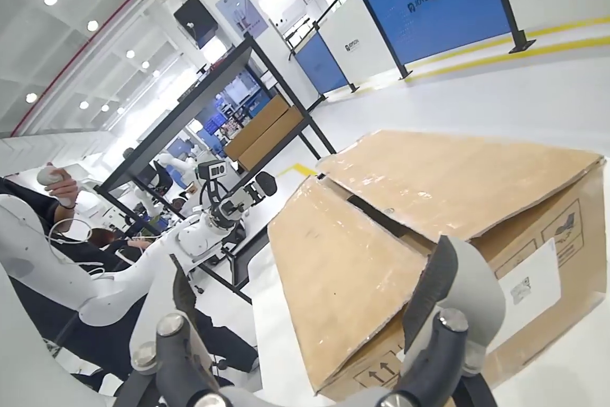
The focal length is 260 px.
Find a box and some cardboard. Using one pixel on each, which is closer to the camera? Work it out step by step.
Box: at (491, 182), depth ≈ 18.4 cm
Cardboard: at (292, 118), depth ≈ 97.9 cm
Compare the depths: 18.4 < 97.9
Answer: box
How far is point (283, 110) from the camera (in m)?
0.965
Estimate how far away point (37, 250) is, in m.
0.438
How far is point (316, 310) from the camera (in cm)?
22.1
